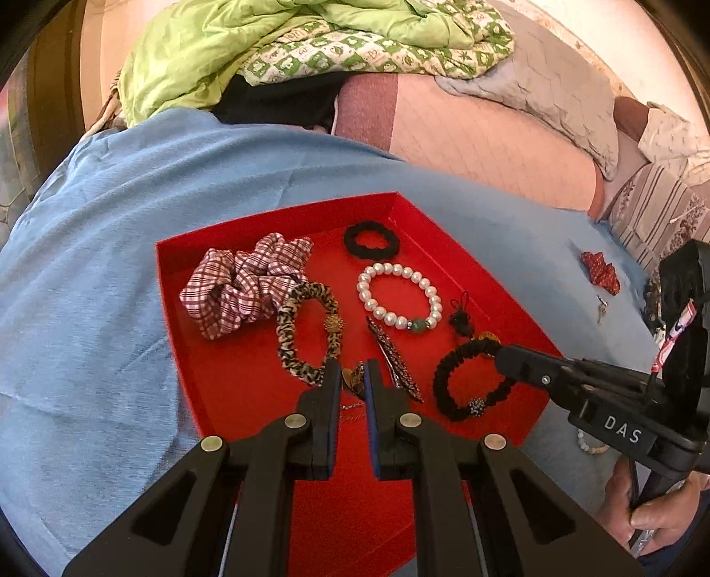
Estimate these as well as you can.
I'd like the distance from the camera to the dark beaded clip seen at (395, 360). Reply in plain English.
=> About 6.8 inches.
Estimate the distance from the camera to the black scrunchie seen at (471, 377). Reply in plain English.
=> The camera is 7.2 inches from the black scrunchie seen at (471, 377).
Report the point-to-point distance between the black scrunchie seen at (471, 377) and the dark beaded clip seen at (395, 360). Reply in plain English.
=> Around 2.6 inches.
Length of the straight line joining the point at (186, 318) and the point at (497, 263)? Reply in plain English.
=> Somewhere around 12.6 inches.
the depth at the red tray seen at (275, 222)? Reply in plain English.
=> It's roughly 8.4 inches from the lens.
